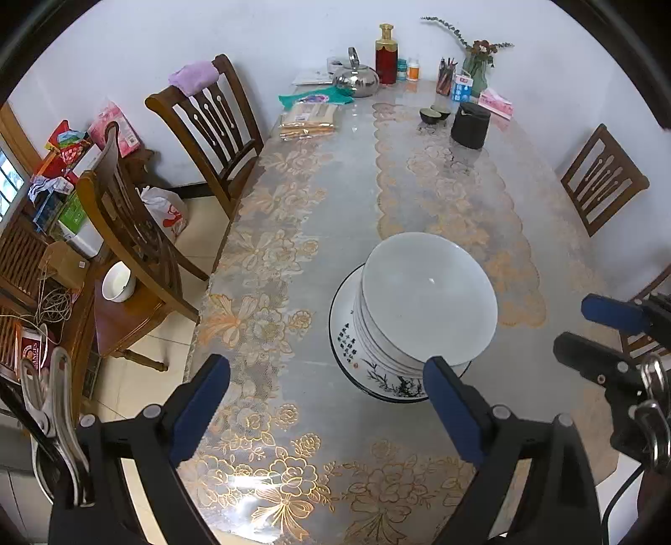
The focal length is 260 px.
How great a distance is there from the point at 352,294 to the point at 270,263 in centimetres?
14.1

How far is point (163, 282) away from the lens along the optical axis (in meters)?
0.693

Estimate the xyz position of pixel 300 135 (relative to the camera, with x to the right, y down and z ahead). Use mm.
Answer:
(-59, -360, 536)

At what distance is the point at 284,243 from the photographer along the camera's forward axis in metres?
0.399

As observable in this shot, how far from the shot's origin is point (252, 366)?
31.6cm

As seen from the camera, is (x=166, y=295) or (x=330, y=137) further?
(x=166, y=295)

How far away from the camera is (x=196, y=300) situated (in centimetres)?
120.2

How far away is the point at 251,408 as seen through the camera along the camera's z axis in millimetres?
290

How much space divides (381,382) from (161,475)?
25.4 cm

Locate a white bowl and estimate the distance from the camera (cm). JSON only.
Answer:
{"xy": [120, 281], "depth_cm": 73.6}

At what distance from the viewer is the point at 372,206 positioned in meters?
0.422

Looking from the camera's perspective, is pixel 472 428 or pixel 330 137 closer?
pixel 472 428

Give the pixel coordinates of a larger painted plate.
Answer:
(348, 336)

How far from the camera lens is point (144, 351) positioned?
43.36 inches

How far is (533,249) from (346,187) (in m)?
0.380

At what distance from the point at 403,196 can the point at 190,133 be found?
2.316 ft

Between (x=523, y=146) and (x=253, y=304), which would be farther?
(x=523, y=146)

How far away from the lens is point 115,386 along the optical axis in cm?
102.0

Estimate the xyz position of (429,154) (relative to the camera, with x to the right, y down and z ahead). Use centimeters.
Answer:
(23.7, -29.8, 48.9)
